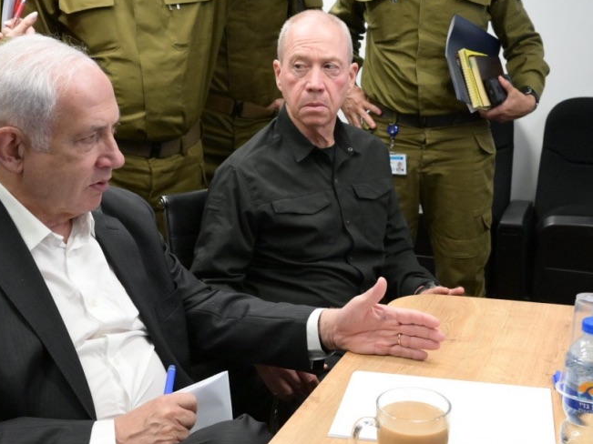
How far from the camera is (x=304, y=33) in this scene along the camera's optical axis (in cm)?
219

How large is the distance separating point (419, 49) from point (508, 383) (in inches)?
77.1

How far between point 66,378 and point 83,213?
1.03 feet

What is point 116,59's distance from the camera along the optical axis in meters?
2.58

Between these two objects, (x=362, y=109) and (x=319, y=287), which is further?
(x=362, y=109)

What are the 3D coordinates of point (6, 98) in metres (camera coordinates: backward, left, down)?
(-1.43, 0.49, -0.21)

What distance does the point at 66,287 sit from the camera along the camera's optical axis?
152 cm

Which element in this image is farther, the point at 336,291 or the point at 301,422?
the point at 336,291

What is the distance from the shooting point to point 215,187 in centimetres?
212

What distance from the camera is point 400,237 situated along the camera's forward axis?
2.32 metres

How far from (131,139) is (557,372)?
66.4 inches

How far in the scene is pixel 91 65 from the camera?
1.48 metres

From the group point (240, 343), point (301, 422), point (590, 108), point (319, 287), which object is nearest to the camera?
point (301, 422)

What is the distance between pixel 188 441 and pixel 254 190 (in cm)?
86

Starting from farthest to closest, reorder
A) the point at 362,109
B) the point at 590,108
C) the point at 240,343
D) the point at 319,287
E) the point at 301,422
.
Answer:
1. the point at 590,108
2. the point at 362,109
3. the point at 319,287
4. the point at 240,343
5. the point at 301,422

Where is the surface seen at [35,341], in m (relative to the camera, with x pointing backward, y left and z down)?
(-1.39, 0.43, 0.20)

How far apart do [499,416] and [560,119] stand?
9.69ft

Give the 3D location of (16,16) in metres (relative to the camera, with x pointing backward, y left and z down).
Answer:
(-2.65, 0.89, -0.66)

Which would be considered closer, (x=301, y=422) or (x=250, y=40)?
(x=301, y=422)

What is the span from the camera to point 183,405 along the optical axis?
136cm

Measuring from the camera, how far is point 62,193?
1.48 meters

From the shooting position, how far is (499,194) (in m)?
4.05

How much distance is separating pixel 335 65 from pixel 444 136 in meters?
1.05
